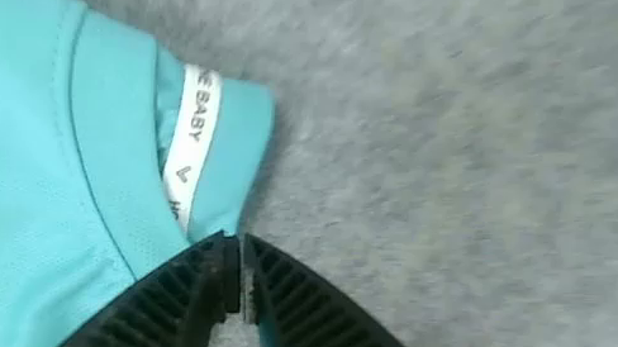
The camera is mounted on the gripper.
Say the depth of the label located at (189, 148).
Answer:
About 158 millimeters
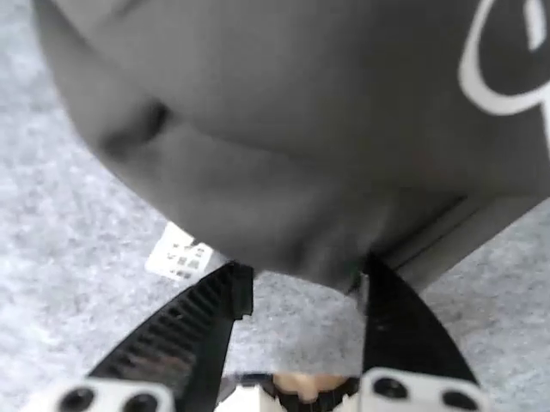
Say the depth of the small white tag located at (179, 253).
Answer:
About 118 millimeters
